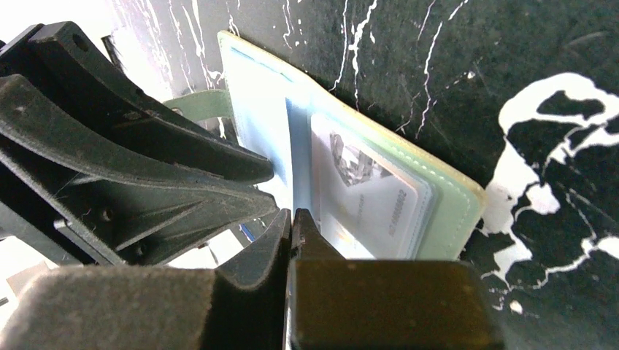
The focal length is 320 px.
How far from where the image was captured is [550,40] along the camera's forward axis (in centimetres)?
6.3

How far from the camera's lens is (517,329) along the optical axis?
0.105 meters

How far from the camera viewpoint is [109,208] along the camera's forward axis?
14.3cm

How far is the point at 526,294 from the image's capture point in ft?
0.314

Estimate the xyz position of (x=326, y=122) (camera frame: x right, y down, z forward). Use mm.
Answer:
(6, -22, 124)

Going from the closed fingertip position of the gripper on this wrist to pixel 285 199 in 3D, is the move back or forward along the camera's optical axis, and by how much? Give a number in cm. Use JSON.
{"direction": "forward", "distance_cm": 4.1}

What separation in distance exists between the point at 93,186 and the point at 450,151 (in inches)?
5.56

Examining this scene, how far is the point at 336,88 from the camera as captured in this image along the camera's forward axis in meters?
0.122

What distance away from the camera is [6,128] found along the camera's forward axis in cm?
9.7

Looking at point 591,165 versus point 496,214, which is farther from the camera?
point 496,214

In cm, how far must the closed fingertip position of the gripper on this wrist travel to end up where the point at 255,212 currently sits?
3.1

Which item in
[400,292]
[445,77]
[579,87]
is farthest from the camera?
[445,77]

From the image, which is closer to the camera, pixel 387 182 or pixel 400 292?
pixel 400 292

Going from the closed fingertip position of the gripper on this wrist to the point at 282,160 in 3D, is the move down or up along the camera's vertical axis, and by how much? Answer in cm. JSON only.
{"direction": "up", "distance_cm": 2.7}

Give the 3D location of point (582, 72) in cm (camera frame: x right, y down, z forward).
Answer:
(5.4, -2.1, 6.1)

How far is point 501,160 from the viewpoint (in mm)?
83

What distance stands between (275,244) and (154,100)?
4.43 inches

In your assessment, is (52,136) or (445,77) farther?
(52,136)

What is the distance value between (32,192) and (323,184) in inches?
4.63

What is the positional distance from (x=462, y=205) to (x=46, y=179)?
0.141 meters

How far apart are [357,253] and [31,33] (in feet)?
0.551

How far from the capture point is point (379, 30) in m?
0.094

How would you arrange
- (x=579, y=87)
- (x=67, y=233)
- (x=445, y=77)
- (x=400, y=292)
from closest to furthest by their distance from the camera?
(x=400, y=292) < (x=579, y=87) < (x=445, y=77) < (x=67, y=233)

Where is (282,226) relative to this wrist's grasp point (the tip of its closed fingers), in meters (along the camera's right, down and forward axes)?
(-0.002, 0.000, -0.033)

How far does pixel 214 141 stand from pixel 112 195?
54mm

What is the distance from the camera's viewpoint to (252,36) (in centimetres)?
15.5

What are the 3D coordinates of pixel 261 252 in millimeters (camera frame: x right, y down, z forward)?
(-14, 21, 90)
